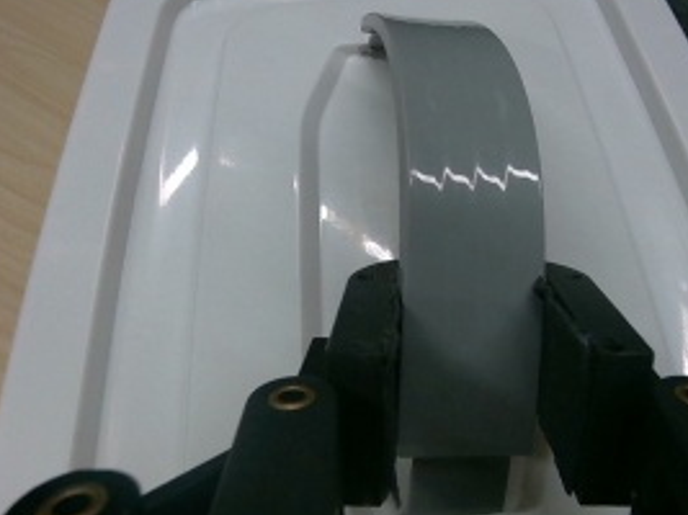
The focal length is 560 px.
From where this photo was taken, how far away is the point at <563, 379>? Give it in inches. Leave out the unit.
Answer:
3.2
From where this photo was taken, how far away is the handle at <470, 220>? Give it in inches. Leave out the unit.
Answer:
3.9
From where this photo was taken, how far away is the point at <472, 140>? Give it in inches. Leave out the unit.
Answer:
4.3
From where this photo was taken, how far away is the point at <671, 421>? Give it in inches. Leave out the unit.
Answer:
2.5
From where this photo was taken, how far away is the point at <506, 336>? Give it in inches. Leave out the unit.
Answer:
3.7
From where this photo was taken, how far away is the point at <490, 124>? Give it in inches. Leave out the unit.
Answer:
4.4
